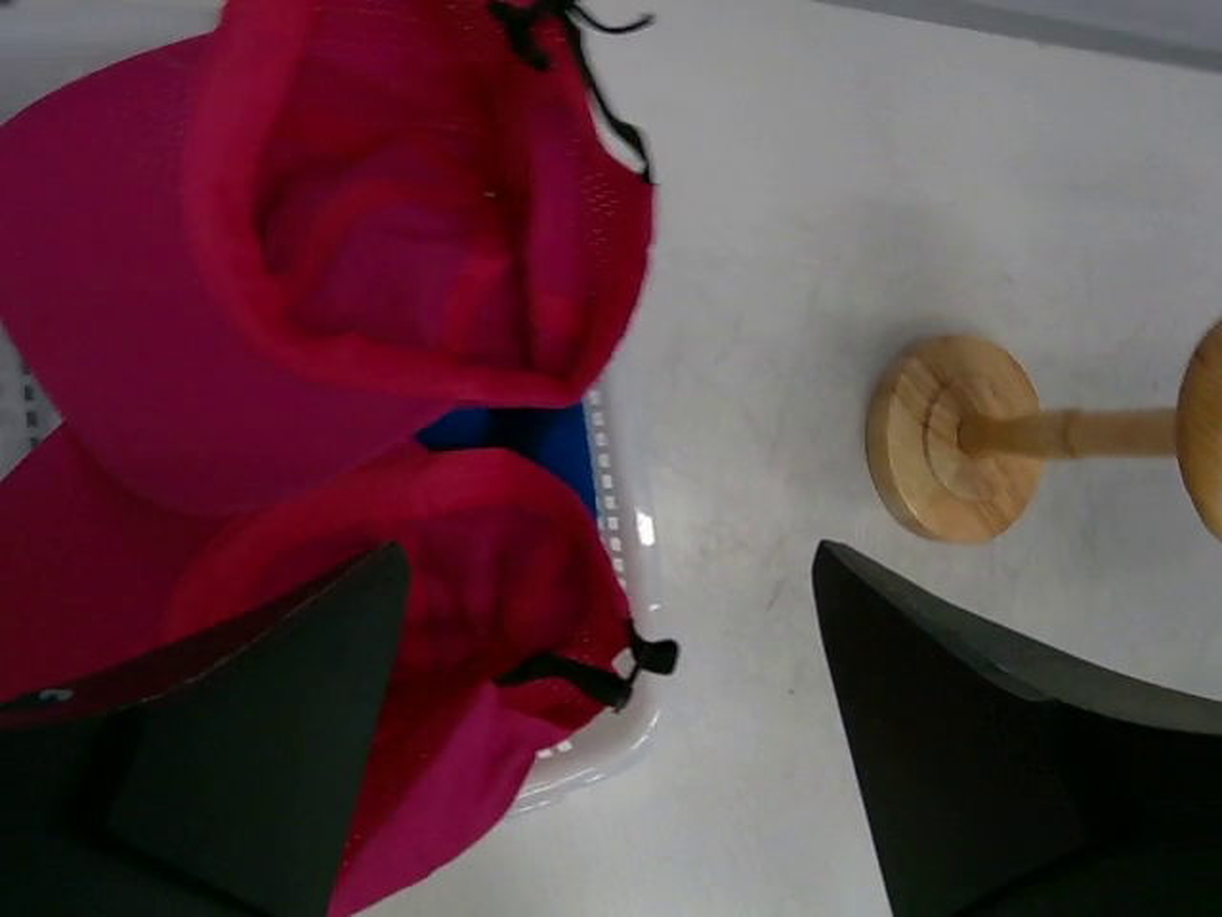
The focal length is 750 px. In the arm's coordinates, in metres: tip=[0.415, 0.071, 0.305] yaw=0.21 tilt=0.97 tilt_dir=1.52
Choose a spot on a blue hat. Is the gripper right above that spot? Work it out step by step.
Blue hat: pixel (518, 430)
Spot straight below the gripper: (450, 522)
Offset right in the picture ≈ 0.034 m
Offset up in the picture ≈ 0.045 m
Picture right, in the arm's axes = (cos(yaw), sin(yaw)) = (cos(0.21), sin(0.21)) = (0.978, 0.208)
Picture up, in the arm's axes = (-sin(yaw), cos(yaw)) = (-0.208, 0.978)
Move = offset right · picture right + offset up · picture up = 0.034 · (0.978, 0.208) + 0.045 · (-0.208, 0.978) = (0.024, 0.051) m
Target = tip + move = (0.415, 0.071) + (0.024, 0.051) = (0.439, 0.122) m
Length of the move = √(0.024² + 0.051²) = 0.056 m
Lined up (within 0.02 m)? 0.056 ≥ 0.02, so no
